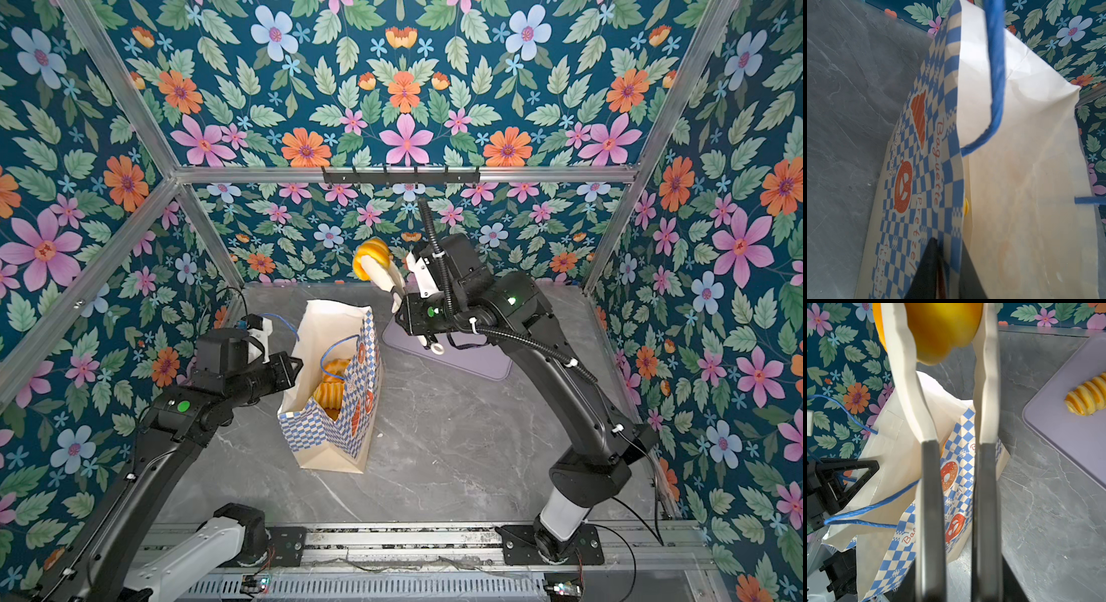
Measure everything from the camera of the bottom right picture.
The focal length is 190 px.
Prompt: Tell me the depth offset from the round golden bun seen at x=939, y=323 to the surface at x=1100, y=398. (Unit: m)
Response: 0.292 m

Prompt: Tell me which of the surface at x=832, y=475 and the surface at x=1081, y=371 is more distant from the lens.
Response: The surface at x=1081, y=371

Prompt: More than 0.6 m between the camera and the surface at x=1016, y=514?
Response: No

Prompt: What's the as-the-crow-flies distance from the round golden bun seen at x=939, y=323 to the surface at x=845, y=577? (Unit: m)
Response: 0.520 m

Prompt: Is the gap between the camera and the surface at x=921, y=443 smaller than 0.2 m?
Response: Yes

